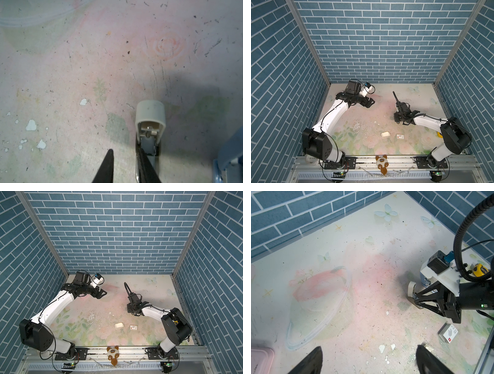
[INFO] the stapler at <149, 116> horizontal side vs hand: right
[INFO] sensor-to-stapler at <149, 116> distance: 7 centimeters
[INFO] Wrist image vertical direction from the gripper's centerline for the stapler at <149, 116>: up
